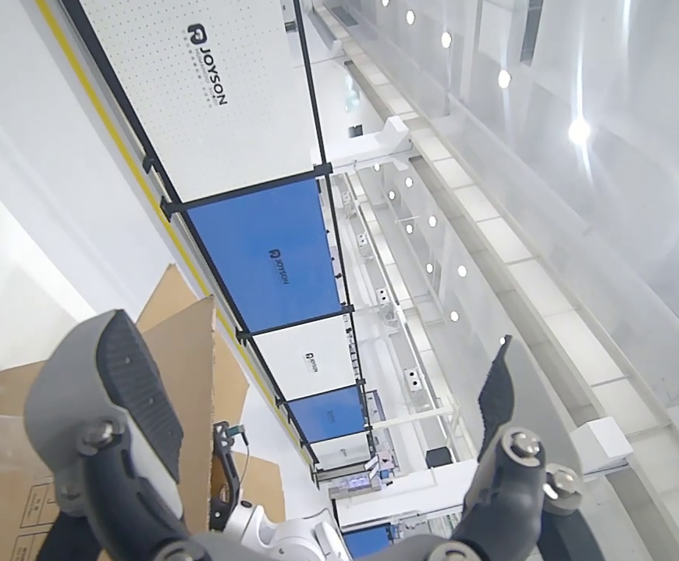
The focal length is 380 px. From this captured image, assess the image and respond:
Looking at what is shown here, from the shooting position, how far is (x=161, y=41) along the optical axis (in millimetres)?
1963

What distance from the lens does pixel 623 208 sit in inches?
178.85

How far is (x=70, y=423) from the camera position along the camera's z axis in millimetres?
74

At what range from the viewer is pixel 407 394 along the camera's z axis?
6386 millimetres

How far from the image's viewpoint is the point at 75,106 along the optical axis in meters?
1.745

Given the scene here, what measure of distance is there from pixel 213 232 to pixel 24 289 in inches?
96.78

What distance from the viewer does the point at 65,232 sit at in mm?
1471

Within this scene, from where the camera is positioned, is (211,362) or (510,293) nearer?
(211,362)

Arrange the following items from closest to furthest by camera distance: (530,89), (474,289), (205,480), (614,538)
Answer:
(205,480) < (614,538) < (530,89) < (474,289)

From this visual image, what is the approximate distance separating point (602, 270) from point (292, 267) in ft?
13.582

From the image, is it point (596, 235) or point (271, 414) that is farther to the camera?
point (596, 235)

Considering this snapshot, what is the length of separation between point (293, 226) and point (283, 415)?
2809mm

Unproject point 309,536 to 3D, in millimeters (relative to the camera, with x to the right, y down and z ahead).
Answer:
(-34, 299, 401)

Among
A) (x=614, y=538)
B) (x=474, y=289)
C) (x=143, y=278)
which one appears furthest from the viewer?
(x=474, y=289)

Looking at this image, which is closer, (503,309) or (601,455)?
(601,455)

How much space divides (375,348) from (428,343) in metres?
1.109

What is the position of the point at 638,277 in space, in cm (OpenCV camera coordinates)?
(352.4, -3.4, 448.9)

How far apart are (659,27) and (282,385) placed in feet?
17.573

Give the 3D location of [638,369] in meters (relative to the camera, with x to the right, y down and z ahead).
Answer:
(3.753, 1.104, 4.634)

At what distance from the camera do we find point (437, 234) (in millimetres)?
7209

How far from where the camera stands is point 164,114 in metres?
2.197

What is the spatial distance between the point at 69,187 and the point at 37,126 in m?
0.251

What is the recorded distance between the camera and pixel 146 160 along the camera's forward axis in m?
2.345
